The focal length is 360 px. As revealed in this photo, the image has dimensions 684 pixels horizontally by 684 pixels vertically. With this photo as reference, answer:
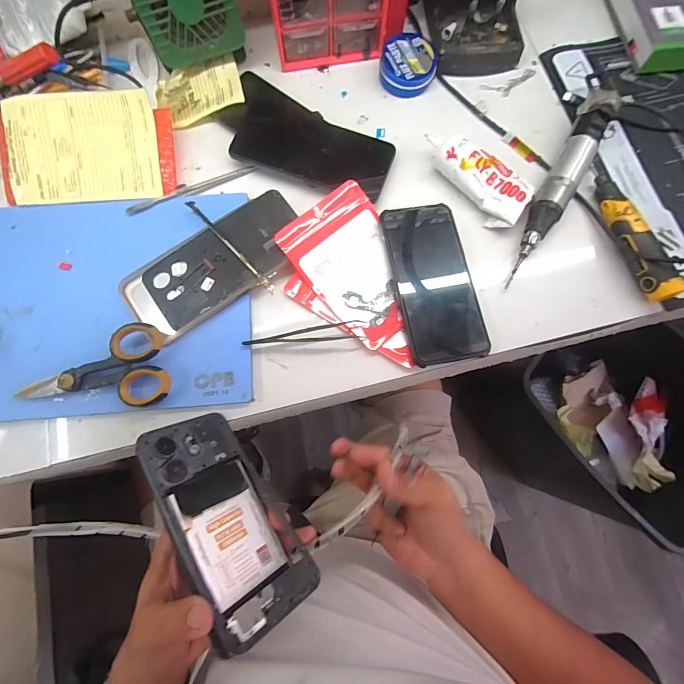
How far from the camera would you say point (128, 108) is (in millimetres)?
375

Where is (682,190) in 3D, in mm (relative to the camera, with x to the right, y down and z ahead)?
(374, -167, 400)

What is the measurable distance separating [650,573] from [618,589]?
0.111 meters

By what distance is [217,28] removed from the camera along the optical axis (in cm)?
39.0

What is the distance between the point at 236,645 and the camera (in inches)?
8.98

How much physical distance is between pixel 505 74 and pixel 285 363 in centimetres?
43.4

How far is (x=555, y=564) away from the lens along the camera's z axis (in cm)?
100.1

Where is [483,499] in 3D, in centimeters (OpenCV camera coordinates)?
(21.1, 23.5, 54.4)

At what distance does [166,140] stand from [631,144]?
1.683 feet

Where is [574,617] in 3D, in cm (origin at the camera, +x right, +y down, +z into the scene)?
(64.1, 76.0, 100.5)

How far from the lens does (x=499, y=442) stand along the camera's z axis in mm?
1027

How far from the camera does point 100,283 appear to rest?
0.364 metres

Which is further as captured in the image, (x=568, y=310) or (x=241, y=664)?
(x=568, y=310)

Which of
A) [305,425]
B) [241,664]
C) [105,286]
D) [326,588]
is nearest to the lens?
[241,664]

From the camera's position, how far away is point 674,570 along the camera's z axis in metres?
0.988

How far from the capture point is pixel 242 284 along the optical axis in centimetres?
35.2

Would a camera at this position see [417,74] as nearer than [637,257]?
No

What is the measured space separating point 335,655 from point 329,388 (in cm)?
20.7

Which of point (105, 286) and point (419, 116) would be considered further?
point (419, 116)

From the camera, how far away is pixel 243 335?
0.350 metres

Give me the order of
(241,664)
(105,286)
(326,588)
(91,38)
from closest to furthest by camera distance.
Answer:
(241,664)
(326,588)
(105,286)
(91,38)

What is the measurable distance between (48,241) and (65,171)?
76 millimetres

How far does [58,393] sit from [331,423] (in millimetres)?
793
